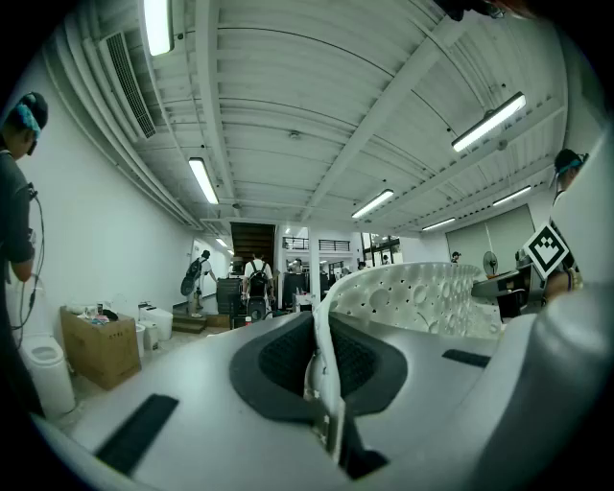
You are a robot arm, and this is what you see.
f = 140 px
By my estimate, the spot at (435, 160) is 168 centimetres from the camera.
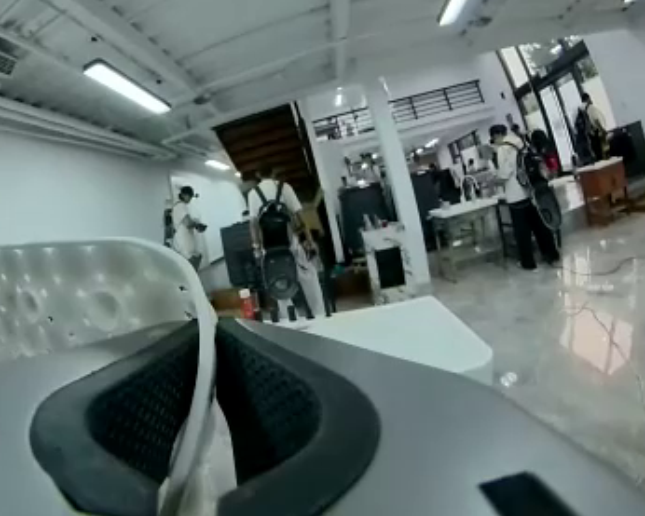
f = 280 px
By my estimate, the spot at (427, 58) is 312 centimetres from the camera.
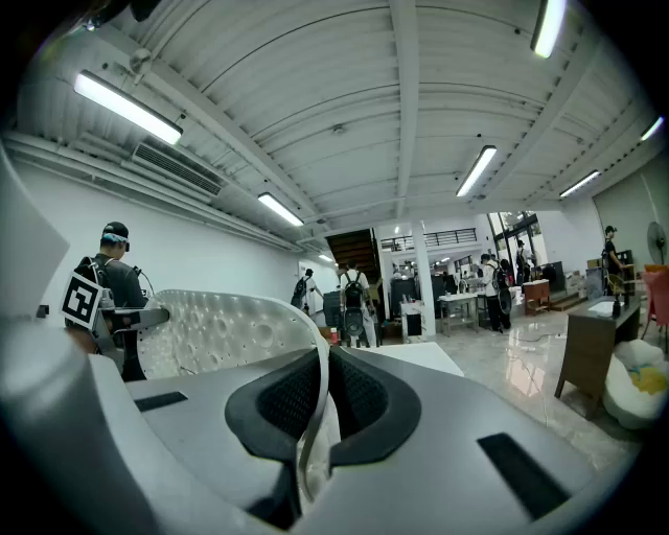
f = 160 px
By my estimate, the spot at (214, 164) is 149 centimetres from the camera.
